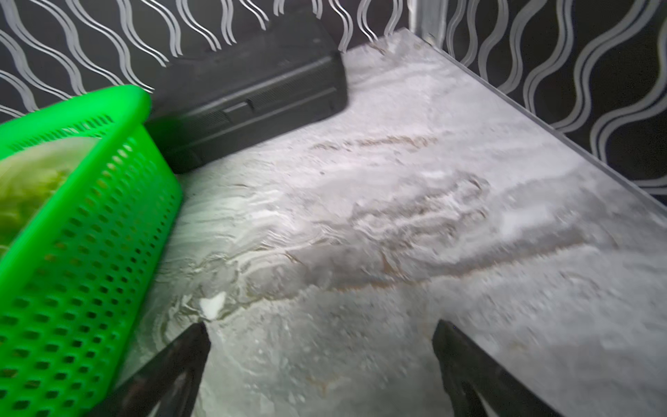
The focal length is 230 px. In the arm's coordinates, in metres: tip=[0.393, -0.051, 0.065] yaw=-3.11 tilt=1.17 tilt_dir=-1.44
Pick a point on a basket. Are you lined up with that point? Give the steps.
Basket: pixel (72, 252)
Going straight down, the gripper lands at: (347, 361)
Error right in the image ≈ -0.148 m
Error up in the image ≈ 0.044 m
Image right, in the arm's axes = (cos(yaw), sin(yaw)) = (cos(-3.11), sin(-3.11)) = (-1.000, -0.032)
Image up, in the arm's axes = (-sin(yaw), cos(yaw)) = (0.032, -1.000)
Move = error right × image right + error up × image up = -0.148 × (-1.000, -0.032) + 0.044 × (0.032, -1.000) = (0.149, -0.039) m
New position = tip + move = (0.393, -0.051) + (0.149, -0.039) = (0.542, -0.090) m
Distance to move = √(0.149² + (-0.039)²) = 0.154 m
Lined up (within 0.02 m)? 0.154 ≥ 0.02, so no
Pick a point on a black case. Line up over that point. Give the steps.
Black case: pixel (252, 94)
Going straight down, the gripper lands at: (347, 361)
Error right in the image ≈ -0.073 m
Error up in the image ≈ 0.208 m
Image right, in the arm's axes = (cos(yaw), sin(yaw)) = (cos(-3.11), sin(-3.11)) = (-1.000, -0.032)
Image up, in the arm's axes = (-sin(yaw), cos(yaw)) = (0.032, -1.000)
Move = error right × image right + error up × image up = -0.073 × (-1.000, -0.032) + 0.208 × (0.032, -1.000) = (0.080, -0.206) m
New position = tip + move = (0.393, -0.051) + (0.080, -0.206) = (0.473, -0.257) m
Distance to move = √(0.080² + (-0.206)²) = 0.221 m
Lined up already (within 0.02 m)? 0.221 ≥ 0.02, so no
